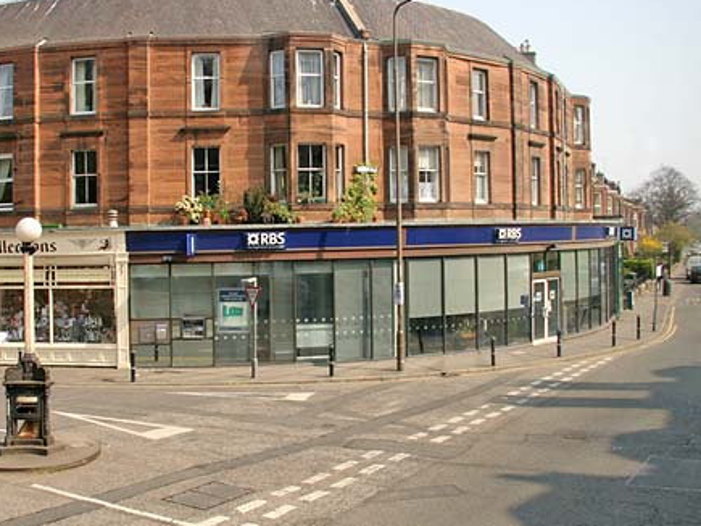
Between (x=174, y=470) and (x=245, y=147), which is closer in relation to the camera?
(x=174, y=470)

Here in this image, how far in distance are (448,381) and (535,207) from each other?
46.3ft

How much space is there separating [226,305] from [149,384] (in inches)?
173

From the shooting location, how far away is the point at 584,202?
4596 cm

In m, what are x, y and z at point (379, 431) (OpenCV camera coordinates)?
(0.60, 3.50, 17.16)

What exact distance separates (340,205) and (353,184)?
0.87 meters

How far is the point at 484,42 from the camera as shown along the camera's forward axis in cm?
3625

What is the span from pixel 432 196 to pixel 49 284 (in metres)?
14.3

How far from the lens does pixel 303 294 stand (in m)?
28.1

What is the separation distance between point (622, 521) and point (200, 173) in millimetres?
21057

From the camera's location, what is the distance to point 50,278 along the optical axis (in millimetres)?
27744

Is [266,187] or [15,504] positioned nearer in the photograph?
[15,504]

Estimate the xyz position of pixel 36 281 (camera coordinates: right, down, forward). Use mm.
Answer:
(-10876, 640, 27943)

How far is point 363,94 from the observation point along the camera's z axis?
30228 mm

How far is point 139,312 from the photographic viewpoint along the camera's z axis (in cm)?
2730

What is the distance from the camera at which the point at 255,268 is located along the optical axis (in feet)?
90.8

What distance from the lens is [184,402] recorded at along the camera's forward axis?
2079 cm

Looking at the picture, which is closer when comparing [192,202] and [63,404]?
[63,404]

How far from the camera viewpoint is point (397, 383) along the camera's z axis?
24339 millimetres

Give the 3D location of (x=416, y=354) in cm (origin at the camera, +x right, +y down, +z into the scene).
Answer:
(236, 327, 2977)

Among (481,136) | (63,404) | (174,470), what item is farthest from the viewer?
(481,136)

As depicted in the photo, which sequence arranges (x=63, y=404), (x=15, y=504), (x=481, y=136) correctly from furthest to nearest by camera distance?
1. (x=481, y=136)
2. (x=63, y=404)
3. (x=15, y=504)

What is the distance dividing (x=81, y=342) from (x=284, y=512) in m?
18.3
